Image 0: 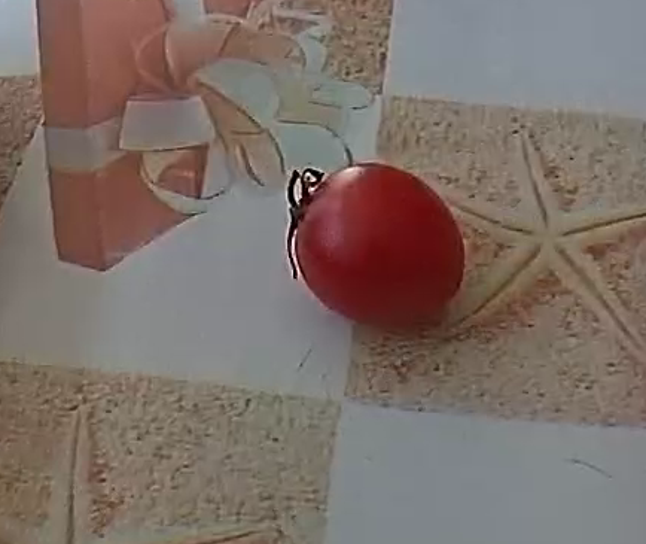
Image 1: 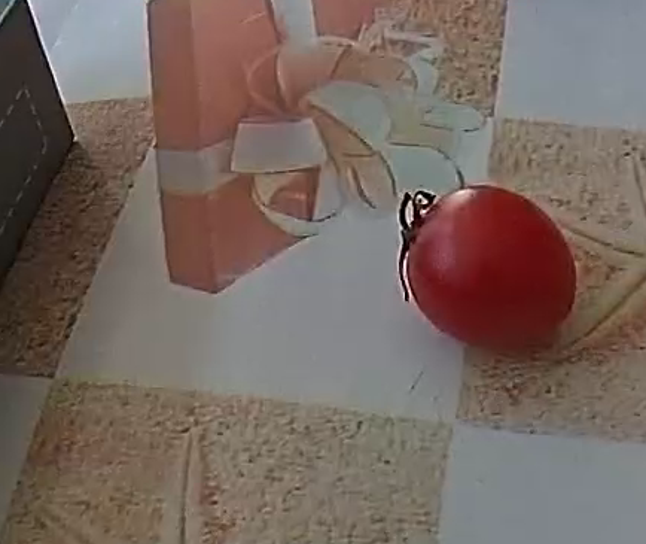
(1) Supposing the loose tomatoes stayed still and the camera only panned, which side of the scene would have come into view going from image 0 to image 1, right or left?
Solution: Left.
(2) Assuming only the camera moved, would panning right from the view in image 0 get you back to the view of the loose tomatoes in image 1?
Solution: No.
